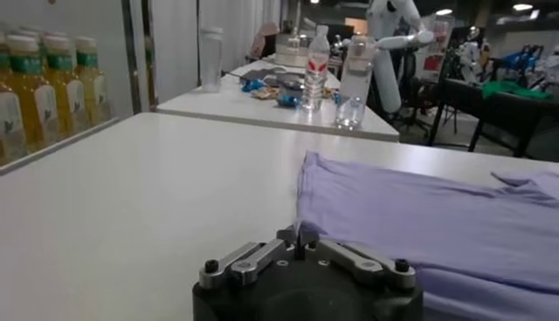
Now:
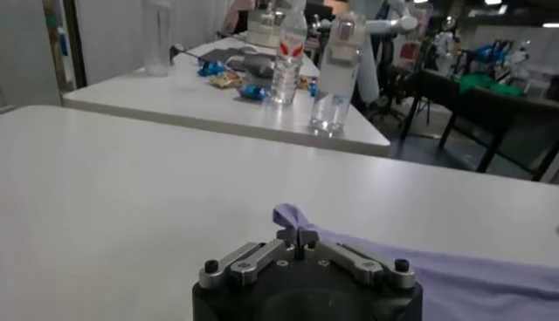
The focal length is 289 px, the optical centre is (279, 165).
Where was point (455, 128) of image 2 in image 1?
[484, 136]
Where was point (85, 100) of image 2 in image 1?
[170, 109]
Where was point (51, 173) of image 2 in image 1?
[172, 146]
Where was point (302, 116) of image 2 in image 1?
[328, 116]
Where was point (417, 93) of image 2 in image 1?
[440, 102]
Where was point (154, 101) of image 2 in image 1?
[216, 109]
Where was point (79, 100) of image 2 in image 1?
[167, 109]
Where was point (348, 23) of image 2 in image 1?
[361, 44]
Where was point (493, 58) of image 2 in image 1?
[522, 65]
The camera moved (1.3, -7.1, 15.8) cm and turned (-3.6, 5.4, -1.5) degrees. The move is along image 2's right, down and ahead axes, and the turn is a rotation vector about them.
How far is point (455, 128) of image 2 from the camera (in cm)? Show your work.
Same point in image 1: (484, 136)
Lens distortion: small
Corrected for the turn = (484, 136) rotated by (3.6, -5.4, 1.5) degrees = (448, 125)
Parallax in x = 448 - 455 = -7 px, too small to triangulate
Depth ~ 294.5 cm
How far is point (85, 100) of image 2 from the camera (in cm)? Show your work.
Same point in image 1: (170, 109)
Lens distortion: small
Corrected for the turn = (170, 109) rotated by (3.6, -5.4, 1.5) degrees = (138, 84)
Parallax in x = 138 - 85 = 53 px
Pixels from centre = 138 - 279 = -141 px
Depth = (focal length * move right - pixels from centre * move ahead) / parallax = (289 * 1.3 - (-141) * 15.8) / 53 = (375.7 - (-2227.8)) / 53 = 2603.5 / 53 = 49.1 cm
